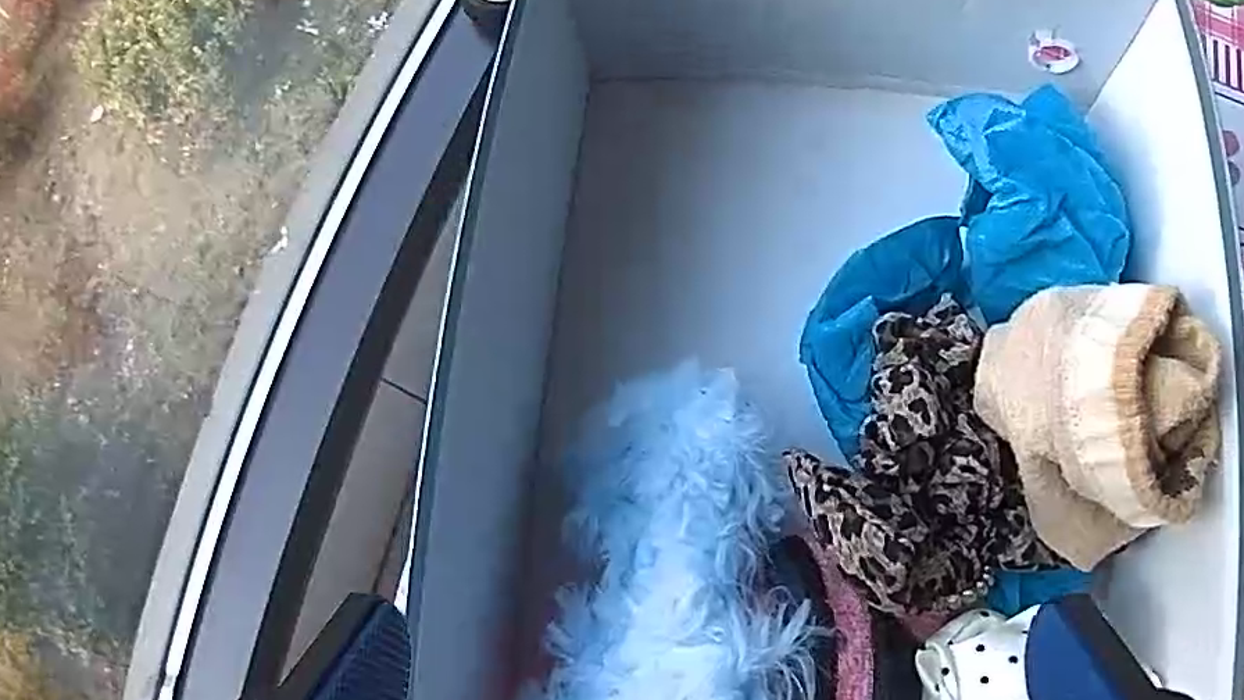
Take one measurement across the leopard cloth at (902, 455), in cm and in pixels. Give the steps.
Actual span ≈ 7.5 cm
Endpoints: (872, 364), (952, 608)
Apparent span = √((952 - 872)² + (608 - 364)²) = 257 px
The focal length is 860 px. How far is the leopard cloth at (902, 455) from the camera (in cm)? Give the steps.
Depth = focal length × actual span / apparent span = 860 × 7.5 / 257 = 25.1 cm
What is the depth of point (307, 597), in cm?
69.9
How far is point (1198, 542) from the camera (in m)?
0.203
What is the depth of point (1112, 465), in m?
0.190
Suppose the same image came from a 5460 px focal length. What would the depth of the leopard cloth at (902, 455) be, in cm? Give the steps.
Depth = focal length × actual span / apparent span = 5460 × 7.5 / 257 = 159.3 cm
